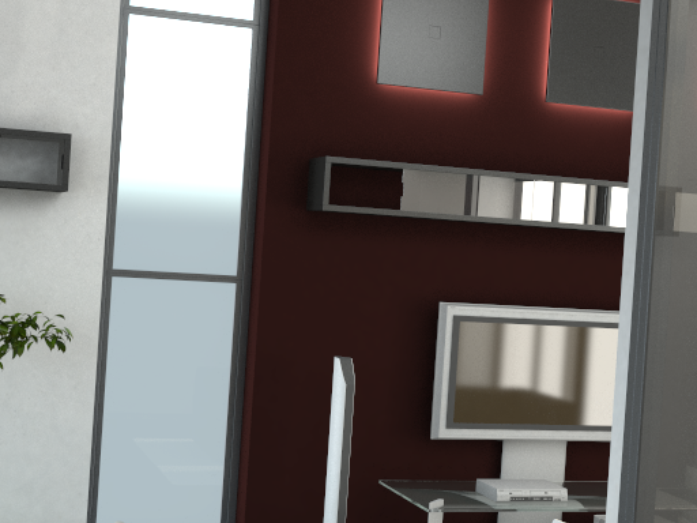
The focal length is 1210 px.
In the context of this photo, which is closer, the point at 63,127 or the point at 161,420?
the point at 63,127

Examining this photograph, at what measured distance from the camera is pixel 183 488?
7027mm

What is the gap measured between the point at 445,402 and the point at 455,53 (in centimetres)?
207

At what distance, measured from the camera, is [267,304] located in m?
6.93

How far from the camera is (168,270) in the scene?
6.95 meters

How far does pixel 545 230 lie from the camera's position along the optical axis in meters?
7.50

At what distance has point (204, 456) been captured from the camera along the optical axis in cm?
706

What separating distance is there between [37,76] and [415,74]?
2.18 metres

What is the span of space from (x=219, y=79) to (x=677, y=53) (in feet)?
15.2

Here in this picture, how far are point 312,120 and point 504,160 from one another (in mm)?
1246

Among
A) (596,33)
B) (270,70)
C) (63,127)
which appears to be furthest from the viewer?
(596,33)

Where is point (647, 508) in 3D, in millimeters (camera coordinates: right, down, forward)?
(651, 539, 2662)

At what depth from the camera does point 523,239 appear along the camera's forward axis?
7.45 m

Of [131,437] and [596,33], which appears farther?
[596,33]

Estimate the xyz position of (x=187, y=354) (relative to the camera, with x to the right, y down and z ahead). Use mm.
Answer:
(-939, 542, 7003)

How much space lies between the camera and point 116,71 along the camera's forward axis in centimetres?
679

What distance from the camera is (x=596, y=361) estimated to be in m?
7.43

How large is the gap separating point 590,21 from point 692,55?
199 inches

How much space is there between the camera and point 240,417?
23.3 feet

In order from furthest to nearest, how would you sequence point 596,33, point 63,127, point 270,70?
point 596,33
point 270,70
point 63,127

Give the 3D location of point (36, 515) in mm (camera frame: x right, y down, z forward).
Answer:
(-1703, 1383, 6544)

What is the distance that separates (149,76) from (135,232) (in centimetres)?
89
